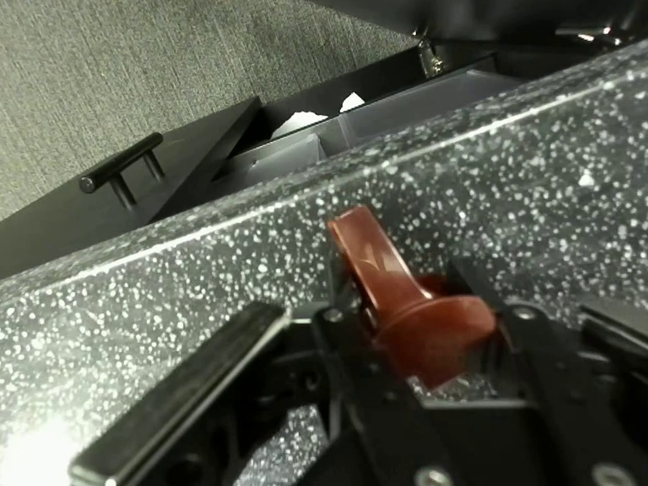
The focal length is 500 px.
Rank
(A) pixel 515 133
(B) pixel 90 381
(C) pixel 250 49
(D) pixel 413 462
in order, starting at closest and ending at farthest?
1. (D) pixel 413 462
2. (A) pixel 515 133
3. (B) pixel 90 381
4. (C) pixel 250 49

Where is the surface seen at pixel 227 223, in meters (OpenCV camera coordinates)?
(-0.035, -0.007, 0.178)

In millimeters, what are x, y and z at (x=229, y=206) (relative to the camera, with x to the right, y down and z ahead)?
(-36, -14, 189)

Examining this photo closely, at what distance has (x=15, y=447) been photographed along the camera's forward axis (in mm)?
213

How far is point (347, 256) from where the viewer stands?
15.8 cm

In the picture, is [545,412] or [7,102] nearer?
[545,412]

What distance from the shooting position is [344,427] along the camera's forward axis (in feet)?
0.30

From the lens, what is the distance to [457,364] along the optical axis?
0.13 m

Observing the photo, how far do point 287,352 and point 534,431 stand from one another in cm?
5.4

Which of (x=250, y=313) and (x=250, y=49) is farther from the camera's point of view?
(x=250, y=49)

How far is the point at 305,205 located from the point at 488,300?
2.80 inches

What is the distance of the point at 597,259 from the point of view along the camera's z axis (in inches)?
7.42

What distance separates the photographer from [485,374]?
0.13 meters

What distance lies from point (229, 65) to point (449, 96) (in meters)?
0.57

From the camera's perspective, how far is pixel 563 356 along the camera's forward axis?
0.10m

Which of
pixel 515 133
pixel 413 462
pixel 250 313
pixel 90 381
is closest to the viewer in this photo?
pixel 413 462

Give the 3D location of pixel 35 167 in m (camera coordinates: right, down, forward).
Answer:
(-0.602, -0.157, 1.025)

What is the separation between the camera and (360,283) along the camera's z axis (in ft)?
0.48

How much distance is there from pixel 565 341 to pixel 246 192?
0.421 ft

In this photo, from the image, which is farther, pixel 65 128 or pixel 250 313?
pixel 65 128

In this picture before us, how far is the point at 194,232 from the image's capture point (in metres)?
0.18

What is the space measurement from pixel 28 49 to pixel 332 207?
101.9cm

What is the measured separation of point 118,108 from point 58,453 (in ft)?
2.96
